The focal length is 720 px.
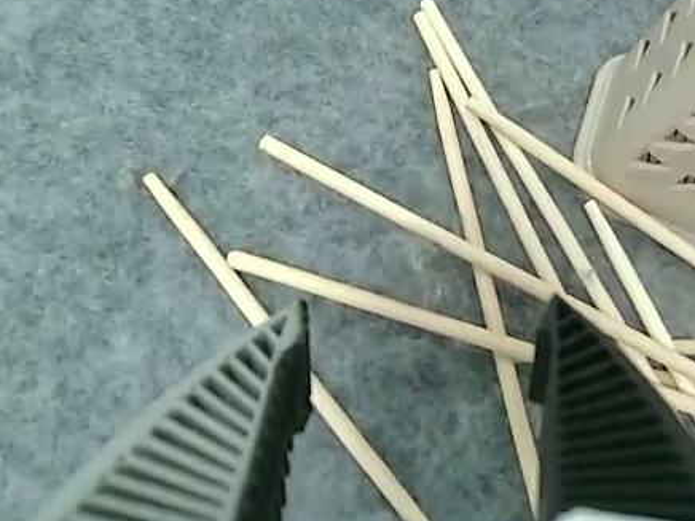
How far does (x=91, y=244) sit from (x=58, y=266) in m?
0.01

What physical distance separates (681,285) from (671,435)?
150 mm

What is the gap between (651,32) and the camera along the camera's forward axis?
21.9 centimetres

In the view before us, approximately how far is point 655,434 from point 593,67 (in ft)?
0.60

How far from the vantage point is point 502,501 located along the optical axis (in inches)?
7.97

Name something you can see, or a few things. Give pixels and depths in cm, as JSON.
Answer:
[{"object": "loose chopsticks", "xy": [523, 281], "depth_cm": 21.8}]

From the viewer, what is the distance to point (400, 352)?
211 millimetres

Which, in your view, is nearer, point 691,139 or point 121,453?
point 121,453

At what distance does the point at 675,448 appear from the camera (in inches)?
3.56

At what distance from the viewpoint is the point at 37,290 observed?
20.6 cm

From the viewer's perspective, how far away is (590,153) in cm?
23.5

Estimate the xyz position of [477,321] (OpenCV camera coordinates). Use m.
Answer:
(0.039, 0.018, 0.217)

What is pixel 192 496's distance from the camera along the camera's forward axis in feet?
0.29

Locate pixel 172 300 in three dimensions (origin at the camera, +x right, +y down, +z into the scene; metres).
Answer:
(-0.049, 0.011, 0.209)

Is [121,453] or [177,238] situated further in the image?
[177,238]

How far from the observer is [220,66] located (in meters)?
0.23

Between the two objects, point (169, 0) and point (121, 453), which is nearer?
point (121, 453)

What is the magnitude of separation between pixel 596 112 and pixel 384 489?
14.2 cm
